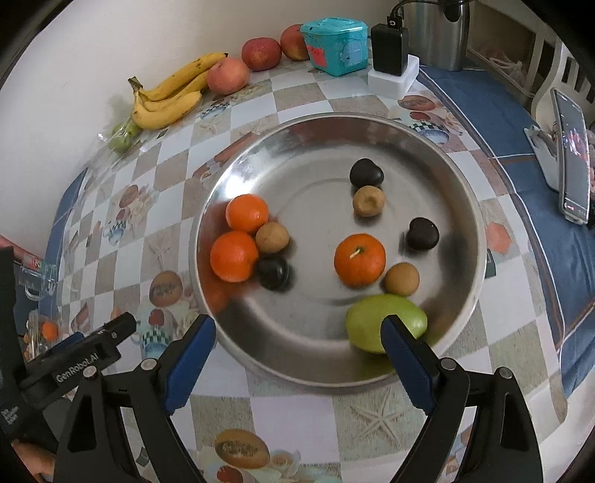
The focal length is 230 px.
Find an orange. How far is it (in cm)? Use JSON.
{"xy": [360, 257], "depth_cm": 14.5}
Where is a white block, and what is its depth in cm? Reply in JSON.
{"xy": [383, 84], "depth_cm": 21.4}
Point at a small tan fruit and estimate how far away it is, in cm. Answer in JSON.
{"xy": [368, 198], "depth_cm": 16.7}
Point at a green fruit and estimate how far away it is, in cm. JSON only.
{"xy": [364, 317], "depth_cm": 13.4}
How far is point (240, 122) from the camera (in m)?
0.27
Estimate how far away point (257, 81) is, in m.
0.30
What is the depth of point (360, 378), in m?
0.12
